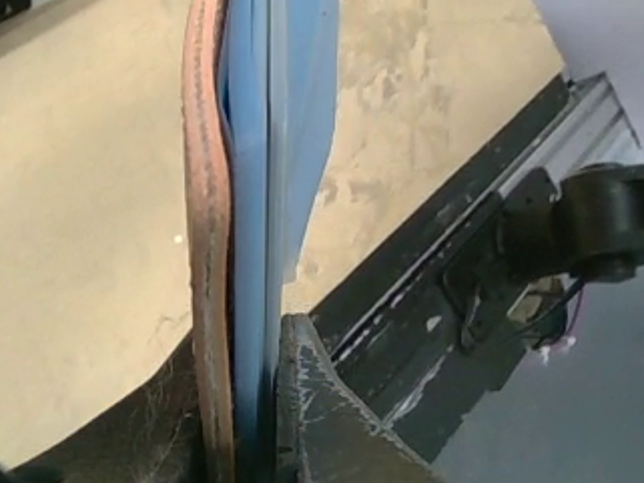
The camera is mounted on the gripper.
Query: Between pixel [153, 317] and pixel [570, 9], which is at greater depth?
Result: Pixel [570, 9]
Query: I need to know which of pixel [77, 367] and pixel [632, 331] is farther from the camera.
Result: Pixel [632, 331]
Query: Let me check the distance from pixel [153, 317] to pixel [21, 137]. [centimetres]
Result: 13.2 centimetres
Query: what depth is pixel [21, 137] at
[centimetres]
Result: 44.1 centimetres
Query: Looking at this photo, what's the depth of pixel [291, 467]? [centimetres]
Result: 7.9 centimetres
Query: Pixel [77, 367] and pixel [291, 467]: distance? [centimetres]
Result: 38.8 centimetres
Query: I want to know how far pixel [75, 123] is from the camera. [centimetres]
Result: 46.5 centimetres
